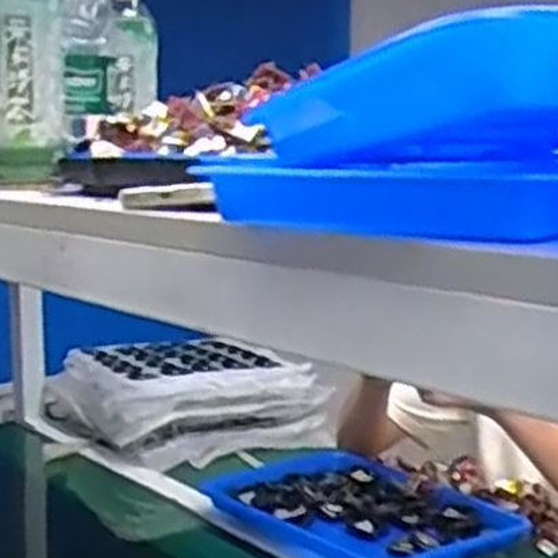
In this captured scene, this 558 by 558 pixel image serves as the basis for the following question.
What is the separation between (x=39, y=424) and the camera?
4.985 feet

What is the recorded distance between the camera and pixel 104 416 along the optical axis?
52.08 inches

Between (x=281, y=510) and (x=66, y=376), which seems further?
(x=66, y=376)

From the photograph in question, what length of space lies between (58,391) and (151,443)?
287 millimetres

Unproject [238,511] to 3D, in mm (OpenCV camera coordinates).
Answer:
(-46, 264, 1134)

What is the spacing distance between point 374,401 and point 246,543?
0.856ft

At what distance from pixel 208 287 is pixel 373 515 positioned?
0.69m

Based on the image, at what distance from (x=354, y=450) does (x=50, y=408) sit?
51.0cm

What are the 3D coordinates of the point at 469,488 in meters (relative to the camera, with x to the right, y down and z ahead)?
(0.222, 0.246, 1.191)

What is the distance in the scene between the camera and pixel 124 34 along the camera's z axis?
1.00 meters

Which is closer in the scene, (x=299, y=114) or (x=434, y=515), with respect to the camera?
(x=299, y=114)

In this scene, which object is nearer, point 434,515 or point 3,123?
point 3,123

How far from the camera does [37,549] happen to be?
149.7cm

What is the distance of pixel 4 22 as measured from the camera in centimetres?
71.8

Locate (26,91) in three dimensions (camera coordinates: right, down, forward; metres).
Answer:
(-0.186, -0.138, 0.727)

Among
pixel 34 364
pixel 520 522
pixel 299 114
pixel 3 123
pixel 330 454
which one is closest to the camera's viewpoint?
pixel 299 114

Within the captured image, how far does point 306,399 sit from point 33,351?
414mm

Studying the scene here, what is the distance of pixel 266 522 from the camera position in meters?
1.10

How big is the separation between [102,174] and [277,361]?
84.5 cm

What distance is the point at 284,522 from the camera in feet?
3.58

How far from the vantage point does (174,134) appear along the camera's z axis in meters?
0.71

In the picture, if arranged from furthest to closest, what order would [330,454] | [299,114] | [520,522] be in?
1. [330,454]
2. [520,522]
3. [299,114]

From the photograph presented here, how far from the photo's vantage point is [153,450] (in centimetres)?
132.2
